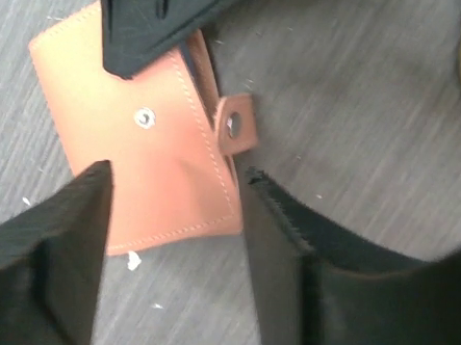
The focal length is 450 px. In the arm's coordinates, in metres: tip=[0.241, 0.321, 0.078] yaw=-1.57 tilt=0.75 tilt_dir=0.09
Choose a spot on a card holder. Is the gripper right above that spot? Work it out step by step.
Card holder: at (154, 122)
Where the gripper would land: (184, 154)
Error right in the image ≈ -0.012 m
Error up in the image ≈ 0.013 m
Image right, in the arm's axes = (cos(yaw), sin(yaw)) = (cos(-1.57), sin(-1.57)) = (0.001, -1.000)
Image up, in the arm's axes = (-sin(yaw), cos(yaw)) = (1.000, 0.001)
Move = error right × image right + error up × image up = -0.012 × (0.001, -1.000) + 0.013 × (1.000, 0.001) = (0.013, 0.012) m
Goal = tip + move = (0.241, 0.321) + (0.013, 0.012) = (0.254, 0.333) m
Length of the move = √(0.013² + 0.012²) = 0.018 m
Lined up (within 0.02 m)? 0.018 < 0.02, so yes
